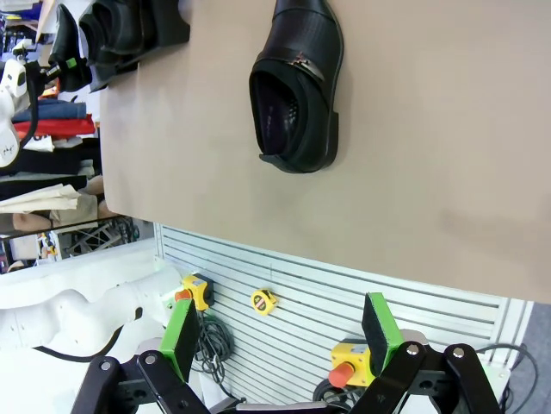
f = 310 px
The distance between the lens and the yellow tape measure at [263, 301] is 27.6 in.
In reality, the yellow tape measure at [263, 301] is 2.3 in wide.
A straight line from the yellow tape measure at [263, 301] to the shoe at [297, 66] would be 21.0 in long.
